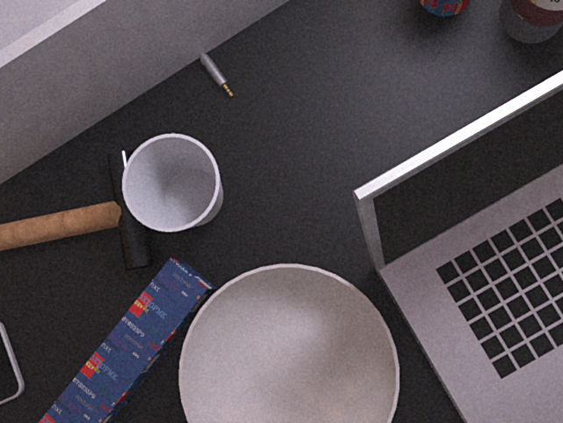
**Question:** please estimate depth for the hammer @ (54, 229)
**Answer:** 0.609 m

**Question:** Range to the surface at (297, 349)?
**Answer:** 0.593 m

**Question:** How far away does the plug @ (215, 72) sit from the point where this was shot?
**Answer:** 0.627 m

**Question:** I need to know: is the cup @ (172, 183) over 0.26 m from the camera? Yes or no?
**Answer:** Yes

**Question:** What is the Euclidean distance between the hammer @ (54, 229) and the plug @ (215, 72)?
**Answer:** 0.213 m

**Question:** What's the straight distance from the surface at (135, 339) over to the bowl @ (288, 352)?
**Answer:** 0.138 m

